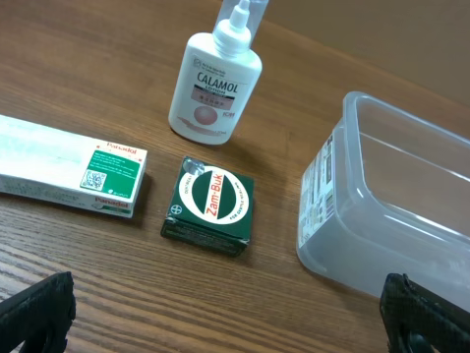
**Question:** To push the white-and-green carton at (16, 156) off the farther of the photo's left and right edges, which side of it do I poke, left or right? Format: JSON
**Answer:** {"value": "left"}

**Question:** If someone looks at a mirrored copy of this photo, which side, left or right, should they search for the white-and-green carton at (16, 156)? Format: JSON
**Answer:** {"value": "right"}

